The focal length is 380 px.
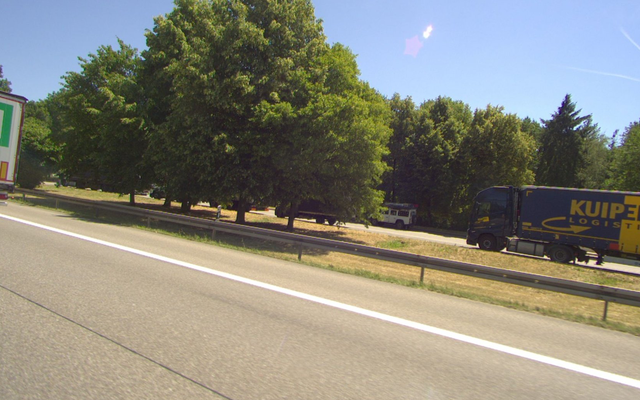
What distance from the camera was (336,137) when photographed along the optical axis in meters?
18.0

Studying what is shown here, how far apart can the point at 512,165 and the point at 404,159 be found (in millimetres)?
10578

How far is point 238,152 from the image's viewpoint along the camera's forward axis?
829 inches

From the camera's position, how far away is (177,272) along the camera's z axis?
7.70 metres

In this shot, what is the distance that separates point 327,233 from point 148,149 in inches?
469

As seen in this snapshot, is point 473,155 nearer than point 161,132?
No

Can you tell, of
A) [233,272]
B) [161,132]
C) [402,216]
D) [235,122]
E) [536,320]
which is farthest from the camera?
[402,216]

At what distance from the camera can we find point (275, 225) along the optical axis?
26.9 meters

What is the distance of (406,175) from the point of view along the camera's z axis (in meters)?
44.1

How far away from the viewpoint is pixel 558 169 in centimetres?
6378

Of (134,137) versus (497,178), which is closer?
(134,137)

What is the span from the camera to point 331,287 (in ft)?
26.4

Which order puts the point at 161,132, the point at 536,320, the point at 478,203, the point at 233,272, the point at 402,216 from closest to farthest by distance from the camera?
the point at 536,320 < the point at 233,272 < the point at 161,132 < the point at 478,203 < the point at 402,216

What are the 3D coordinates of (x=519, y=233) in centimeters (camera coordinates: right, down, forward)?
(1131, 182, 2114)

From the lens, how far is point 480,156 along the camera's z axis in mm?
36279

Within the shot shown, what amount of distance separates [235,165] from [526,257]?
620 inches

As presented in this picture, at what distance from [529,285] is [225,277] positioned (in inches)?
265

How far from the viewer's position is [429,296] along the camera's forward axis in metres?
8.33

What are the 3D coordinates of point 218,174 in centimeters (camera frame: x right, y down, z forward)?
(-492, -118, 1886)

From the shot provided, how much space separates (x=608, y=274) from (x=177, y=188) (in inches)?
843

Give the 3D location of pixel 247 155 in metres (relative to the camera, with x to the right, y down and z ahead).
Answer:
(-4.33, -2.56, 23.19)

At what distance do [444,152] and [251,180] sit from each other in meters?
24.8

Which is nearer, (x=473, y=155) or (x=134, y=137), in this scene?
(x=134, y=137)
